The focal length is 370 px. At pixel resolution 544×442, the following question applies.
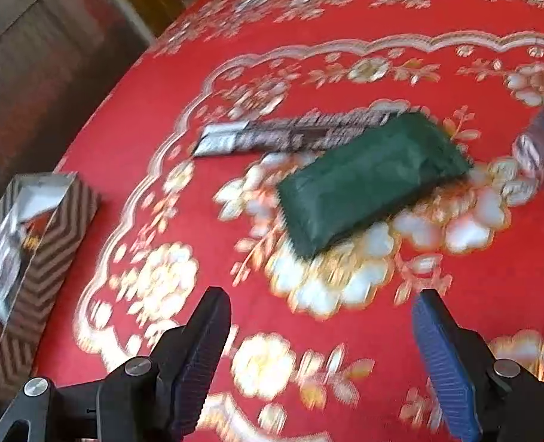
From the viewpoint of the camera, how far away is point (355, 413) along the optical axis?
0.13 m

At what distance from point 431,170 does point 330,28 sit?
0.19 m

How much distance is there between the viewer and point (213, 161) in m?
0.25

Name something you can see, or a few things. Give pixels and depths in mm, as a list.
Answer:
- dark green pouch [373,181]: 171 mm
- long dark bar [295,132]: 217 mm

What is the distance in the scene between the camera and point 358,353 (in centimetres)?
14.3

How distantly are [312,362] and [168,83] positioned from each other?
1.101ft

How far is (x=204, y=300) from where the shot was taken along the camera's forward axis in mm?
110

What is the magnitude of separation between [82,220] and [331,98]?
22.6 cm

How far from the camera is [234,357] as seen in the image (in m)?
0.17

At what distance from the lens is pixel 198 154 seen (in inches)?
10.22

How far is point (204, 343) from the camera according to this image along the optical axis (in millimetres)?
93

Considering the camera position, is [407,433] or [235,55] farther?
[235,55]

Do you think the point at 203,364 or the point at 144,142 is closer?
the point at 203,364

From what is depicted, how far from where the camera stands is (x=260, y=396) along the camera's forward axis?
0.503ft

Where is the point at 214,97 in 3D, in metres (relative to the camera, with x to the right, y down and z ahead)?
(-0.051, -0.106, 0.304)

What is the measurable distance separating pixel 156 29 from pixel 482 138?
724 millimetres

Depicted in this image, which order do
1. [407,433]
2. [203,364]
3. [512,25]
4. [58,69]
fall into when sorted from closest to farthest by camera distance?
[203,364] < [407,433] < [512,25] < [58,69]

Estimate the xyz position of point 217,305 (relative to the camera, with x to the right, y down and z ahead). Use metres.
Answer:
(-0.017, 0.025, 0.109)
